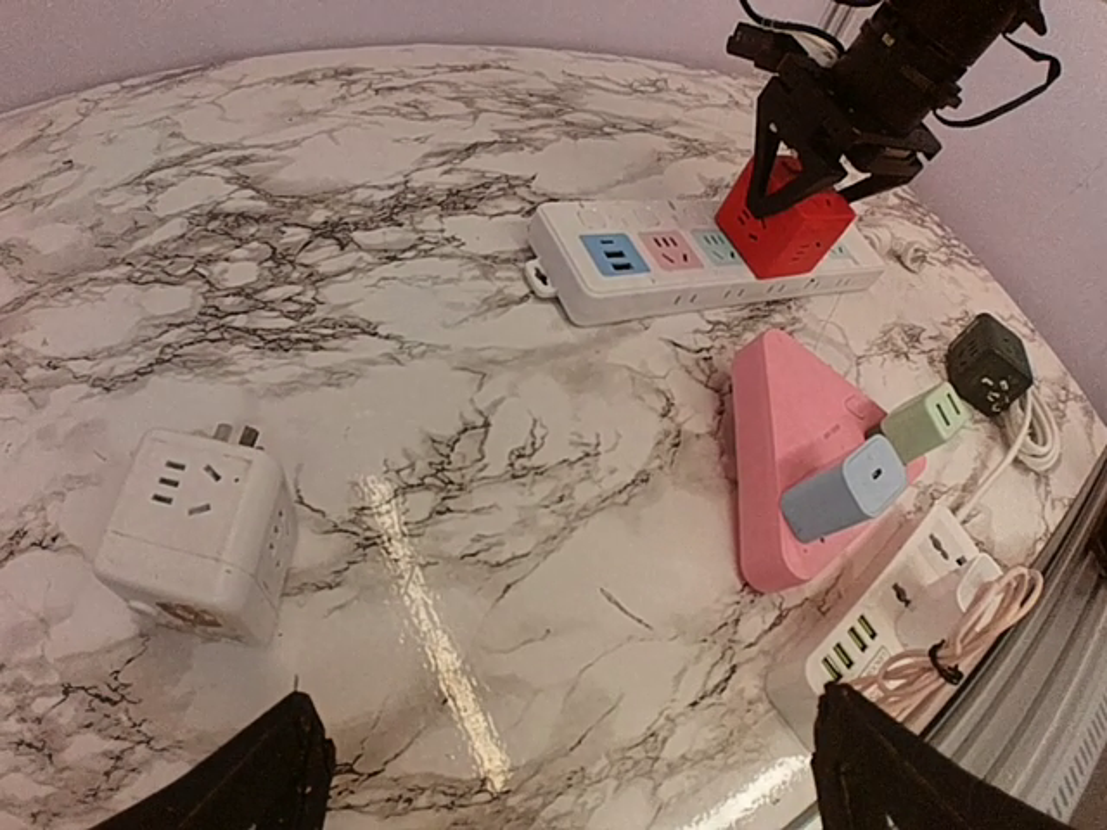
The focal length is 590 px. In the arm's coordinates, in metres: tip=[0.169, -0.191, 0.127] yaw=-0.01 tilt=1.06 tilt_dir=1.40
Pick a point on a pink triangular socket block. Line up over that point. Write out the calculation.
Pink triangular socket block: at (801, 415)
Going straight down, the gripper lands at: (480, 756)
Offset right in the picture ≈ 0.145 m
Offset up in the picture ≈ 0.151 m
Picture right, in the arm's axes = (cos(yaw), sin(yaw)) = (cos(-0.01), sin(-0.01)) = (1.000, -0.010)
Picture up, in the arm's axes = (-sin(yaw), cos(yaw)) = (0.010, 1.000)
Move = offset right × picture right + offset up × picture up = 0.145 × (1.000, -0.010) + 0.151 × (0.010, 1.000) = (0.147, 0.150) m
Goal = tip + move = (0.169, -0.191) + (0.147, 0.150) = (0.316, -0.041) m
Distance to move = √(0.147² + 0.150²) = 0.210 m
Lined up already (within 0.02 m)? 0.210 ≥ 0.02, so no
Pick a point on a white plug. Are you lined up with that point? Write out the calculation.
White plug: at (198, 543)
Going straight down, the gripper lands at: (480, 756)
Offset right in the picture ≈ -0.098 m
Offset up in the picture ≈ 0.049 m
Picture right, in the arm's axes = (cos(yaw), sin(yaw)) = (cos(-0.01), sin(-0.01)) = (1.000, -0.010)
Picture up, in the arm's axes = (-sin(yaw), cos(yaw)) = (0.010, 1.000)
Move = offset right × picture right + offset up × picture up = -0.098 × (1.000, -0.010) + 0.049 × (0.010, 1.000) = (-0.098, 0.050) m
Goal = tip + move = (0.169, -0.191) + (-0.098, 0.050) = (0.071, -0.141) m
Distance to move = √((-0.098)² + 0.050²) = 0.110 m
Lined up (within 0.02 m)? 0.110 ≥ 0.02, so no
